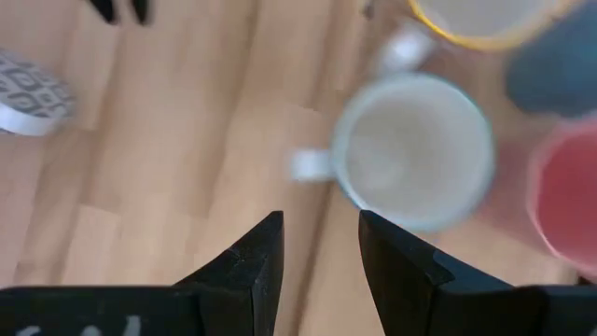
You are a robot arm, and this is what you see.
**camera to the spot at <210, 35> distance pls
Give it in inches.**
Approximately 12.2 in

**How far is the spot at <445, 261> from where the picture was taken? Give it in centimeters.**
Approximately 6.7 cm

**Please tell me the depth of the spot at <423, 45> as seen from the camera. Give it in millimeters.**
Approximately 169 mm

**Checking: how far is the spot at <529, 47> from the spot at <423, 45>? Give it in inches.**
Approximately 5.5 in

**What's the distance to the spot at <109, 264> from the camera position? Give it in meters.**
Approximately 0.309 m

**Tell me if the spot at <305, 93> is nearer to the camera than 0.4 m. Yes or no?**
Yes

